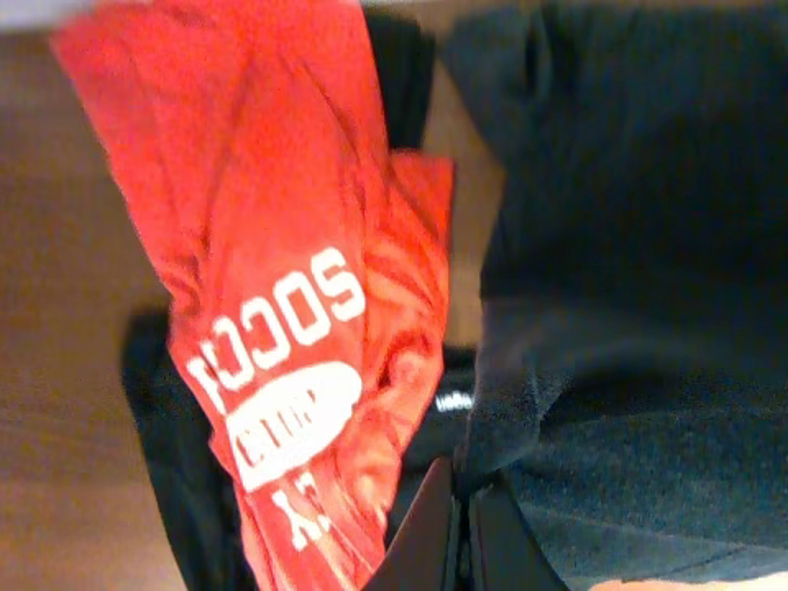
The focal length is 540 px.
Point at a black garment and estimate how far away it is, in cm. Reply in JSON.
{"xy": [774, 174], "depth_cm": 40.4}
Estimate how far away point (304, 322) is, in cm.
42.0
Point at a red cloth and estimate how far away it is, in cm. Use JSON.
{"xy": [289, 219], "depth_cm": 42.7}
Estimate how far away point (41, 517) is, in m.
0.454
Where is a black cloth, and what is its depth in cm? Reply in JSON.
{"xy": [191, 478], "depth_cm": 42.4}
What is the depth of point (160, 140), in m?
0.463
